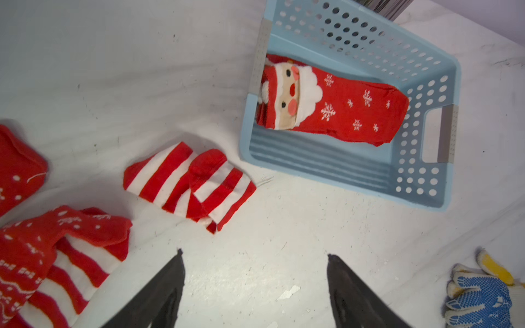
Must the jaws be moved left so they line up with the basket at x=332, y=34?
no
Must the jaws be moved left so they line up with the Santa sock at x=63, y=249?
yes
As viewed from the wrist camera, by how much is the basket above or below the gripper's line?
up by 12.1 cm
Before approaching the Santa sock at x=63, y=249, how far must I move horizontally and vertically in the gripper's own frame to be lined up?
left by 21.5 cm / down by 8.5 cm
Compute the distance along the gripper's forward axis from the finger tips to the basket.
~25.3 cm
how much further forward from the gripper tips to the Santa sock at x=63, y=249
~7.7 cm
